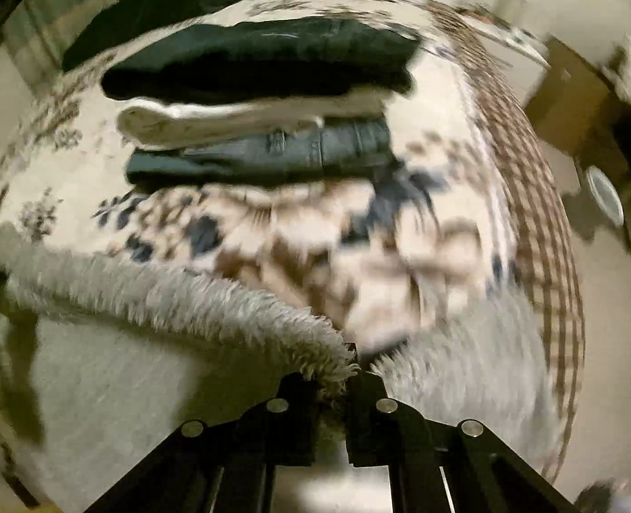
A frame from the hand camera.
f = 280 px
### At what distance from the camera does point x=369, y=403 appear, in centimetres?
7.4 centimetres

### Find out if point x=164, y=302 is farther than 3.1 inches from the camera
yes

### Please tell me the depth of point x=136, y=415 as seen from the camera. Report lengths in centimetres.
9.4 centimetres

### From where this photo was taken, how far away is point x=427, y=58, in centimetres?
20.3 centimetres

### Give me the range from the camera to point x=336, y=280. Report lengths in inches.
4.7 inches

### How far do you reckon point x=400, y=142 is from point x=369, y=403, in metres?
0.143 metres

